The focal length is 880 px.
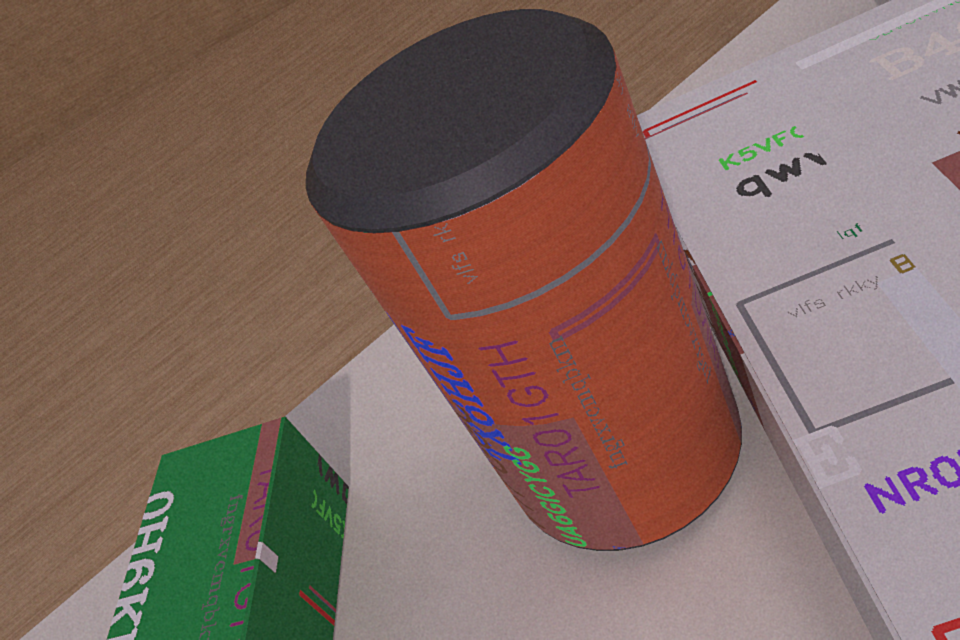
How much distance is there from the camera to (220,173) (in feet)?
8.21

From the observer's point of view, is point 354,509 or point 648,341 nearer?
point 648,341

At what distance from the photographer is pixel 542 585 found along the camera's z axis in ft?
0.76

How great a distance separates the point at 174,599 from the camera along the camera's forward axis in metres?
0.23

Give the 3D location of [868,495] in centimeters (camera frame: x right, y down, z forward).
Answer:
(7.7, 3.5, 17.6)

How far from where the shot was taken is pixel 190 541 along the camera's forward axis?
237mm

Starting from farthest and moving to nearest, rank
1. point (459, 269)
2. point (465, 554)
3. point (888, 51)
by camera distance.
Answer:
point (888, 51) → point (465, 554) → point (459, 269)

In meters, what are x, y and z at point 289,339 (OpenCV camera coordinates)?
(-0.393, 0.040, 1.820)

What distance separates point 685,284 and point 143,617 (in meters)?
0.16

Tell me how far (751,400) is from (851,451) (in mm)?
53

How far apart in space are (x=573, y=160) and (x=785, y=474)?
4.57 inches

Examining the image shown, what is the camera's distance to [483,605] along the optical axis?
23.4cm

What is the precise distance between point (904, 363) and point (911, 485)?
31 mm

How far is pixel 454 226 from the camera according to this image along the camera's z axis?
0.497 feet

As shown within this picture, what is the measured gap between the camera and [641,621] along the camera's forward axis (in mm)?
213

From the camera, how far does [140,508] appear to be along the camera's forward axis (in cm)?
164.6

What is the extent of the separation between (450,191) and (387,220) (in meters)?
0.01

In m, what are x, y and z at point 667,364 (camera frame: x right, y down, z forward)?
(0.040, 0.010, 0.190)

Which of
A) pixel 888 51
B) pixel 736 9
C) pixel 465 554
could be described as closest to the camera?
pixel 465 554

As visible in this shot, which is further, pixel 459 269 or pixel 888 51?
pixel 888 51

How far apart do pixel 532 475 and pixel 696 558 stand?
0.05 m

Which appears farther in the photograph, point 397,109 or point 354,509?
point 354,509

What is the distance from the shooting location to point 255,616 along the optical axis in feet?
0.70
